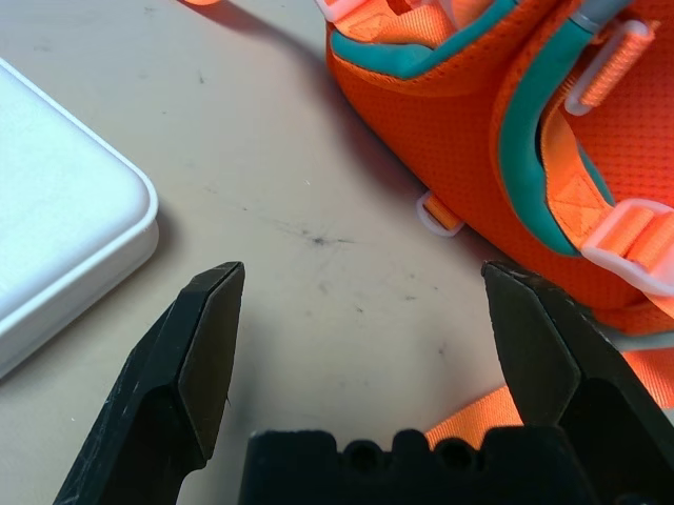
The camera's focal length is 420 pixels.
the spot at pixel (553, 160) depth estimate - 145 millimetres
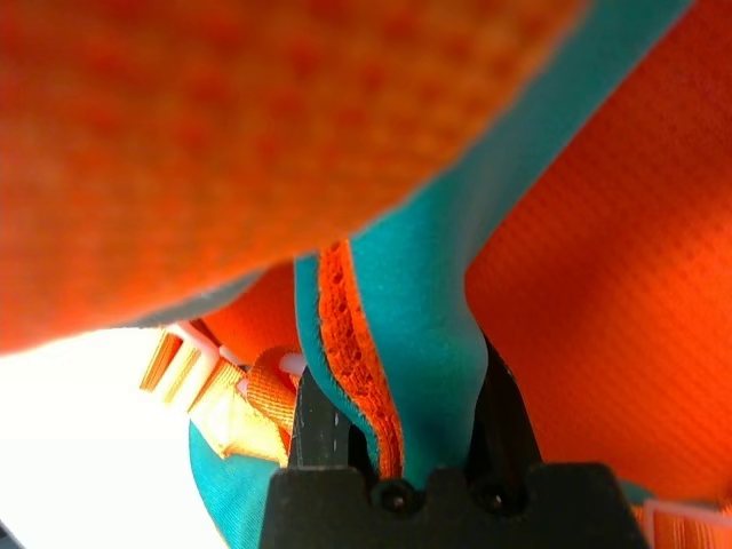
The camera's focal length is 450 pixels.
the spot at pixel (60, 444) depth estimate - 191 millimetres
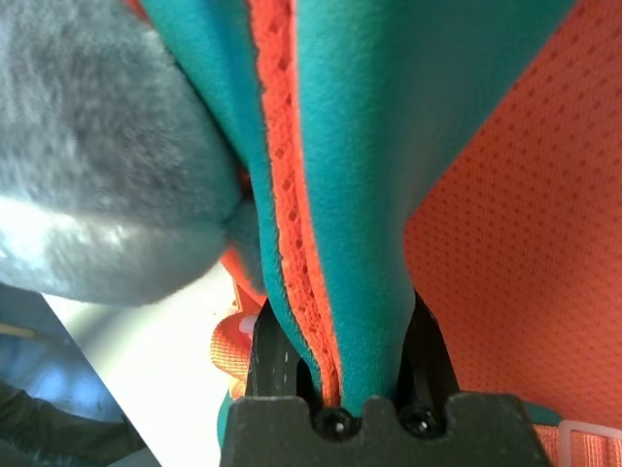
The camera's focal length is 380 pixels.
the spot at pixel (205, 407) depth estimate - 240 millimetres
